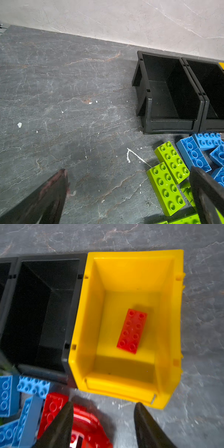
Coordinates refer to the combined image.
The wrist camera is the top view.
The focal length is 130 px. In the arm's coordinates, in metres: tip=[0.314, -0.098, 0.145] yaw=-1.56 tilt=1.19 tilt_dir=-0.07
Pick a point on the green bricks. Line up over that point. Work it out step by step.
Green bricks: at (166, 186)
Spot straight below the gripper: (112, 202)
Error right in the image ≈ 0.083 m
Error up in the image ≈ 0.018 m
Image right, in the arm's axes = (cos(yaw), sin(yaw)) = (cos(-1.56), sin(-1.56)) = (0.011, -1.000)
Image up, in the arm's axes = (-sin(yaw), cos(yaw)) = (1.000, 0.011)
Move = error right · image right + error up · image up = 0.083 · (0.011, -1.000) + 0.018 · (1.000, 0.011) = (0.019, -0.083) m
New position = tip + move = (0.314, -0.098) + (0.019, -0.083) = (0.333, -0.181) m
Length of the move = √(0.019² + (-0.083)²) = 0.085 m
Lined up before moving (within 0.02 m)? 0.085 ≥ 0.02, so no
